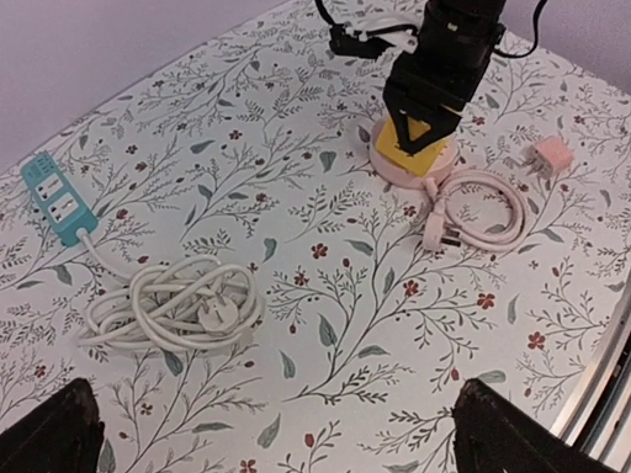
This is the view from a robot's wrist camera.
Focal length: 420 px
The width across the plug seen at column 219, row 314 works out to 3.2 centimetres.
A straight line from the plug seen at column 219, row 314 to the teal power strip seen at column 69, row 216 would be 23.3 centimetres long.
